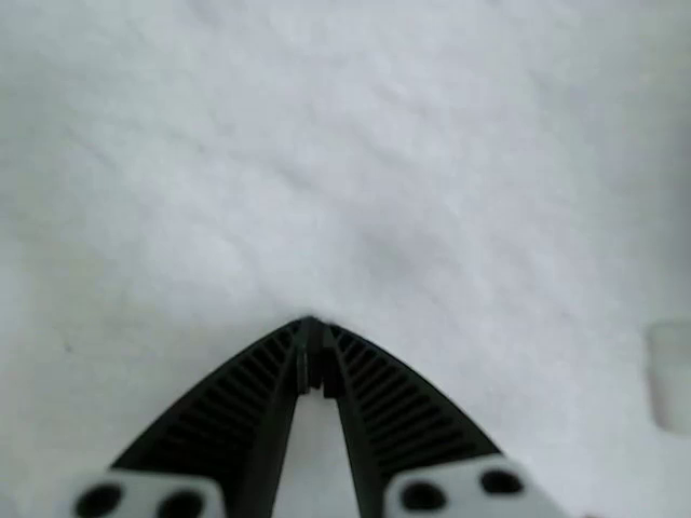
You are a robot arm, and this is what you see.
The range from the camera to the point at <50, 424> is 14 centimetres.
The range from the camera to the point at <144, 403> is 14 centimetres.
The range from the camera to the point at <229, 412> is 10 centimetres.
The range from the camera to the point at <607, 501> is 14 centimetres.
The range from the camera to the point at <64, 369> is 14 centimetres.
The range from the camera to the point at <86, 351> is 14 centimetres.
